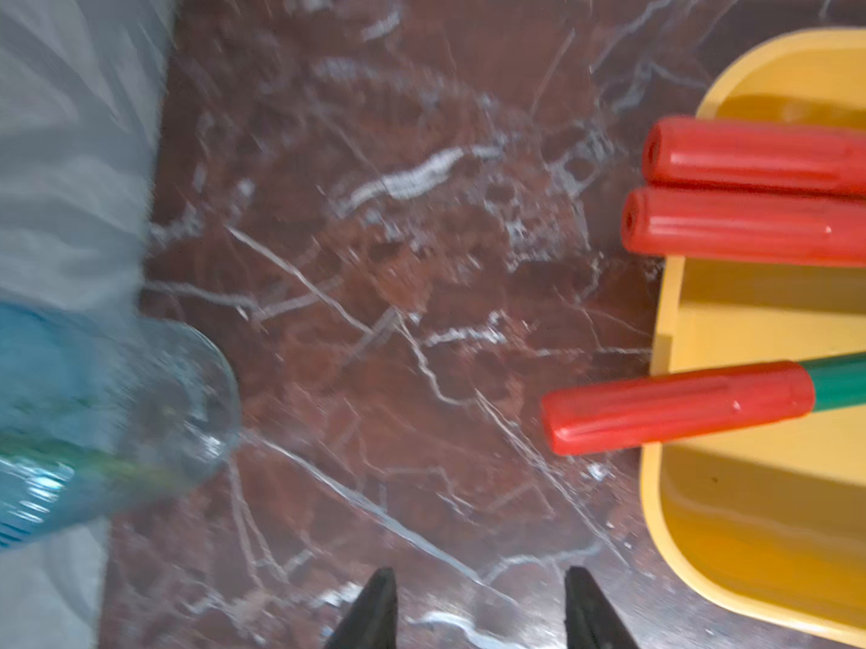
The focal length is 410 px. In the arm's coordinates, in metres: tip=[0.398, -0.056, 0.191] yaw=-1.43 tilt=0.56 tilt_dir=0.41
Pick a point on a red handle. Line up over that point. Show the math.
Red handle: pixel (618, 415)
Spot straight below the gripper: (525, 460)
Offset right in the picture ≈ 0.042 m
Offset up in the picture ≈ 0.034 m
Picture right, in the arm's axes = (cos(yaw), sin(yaw)) = (cos(-1.43), sin(-1.43)) = (0.140, -0.990)
Picture up, in the arm's axes = (-sin(yaw), cos(yaw)) = (0.990, 0.140)
Move = offset right · picture right + offset up · picture up = 0.042 · (0.140, -0.990) + 0.034 · (0.990, 0.140) = (0.040, -0.037) m
Goal = tip + move = (0.398, -0.056) + (0.040, -0.037) = (0.438, -0.093) m
Length of the move = √(0.040² + (-0.037)²) = 0.054 m
Lined up already (within 0.02 m)? 0.054 ≥ 0.02, so no
